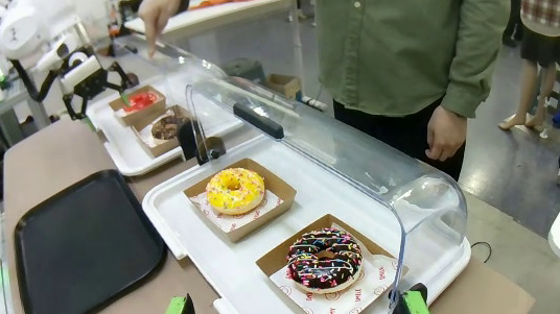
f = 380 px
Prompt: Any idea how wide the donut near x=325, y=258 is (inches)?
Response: A grasp on the donut near x=325, y=258 requires a jaw opening of about 3.6 in.

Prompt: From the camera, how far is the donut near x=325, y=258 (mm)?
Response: In camera coordinates, the donut near x=325, y=258 has a depth of 456 mm.

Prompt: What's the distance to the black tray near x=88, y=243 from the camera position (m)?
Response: The black tray near x=88, y=243 appears at a camera distance of 0.554 m.

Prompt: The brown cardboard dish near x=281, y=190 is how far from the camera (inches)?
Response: The camera is separated from the brown cardboard dish near x=281, y=190 by 23.4 in.

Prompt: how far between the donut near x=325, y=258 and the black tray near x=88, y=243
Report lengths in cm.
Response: distance from the donut near x=325, y=258 to the black tray near x=88, y=243 is roughly 41.2 cm

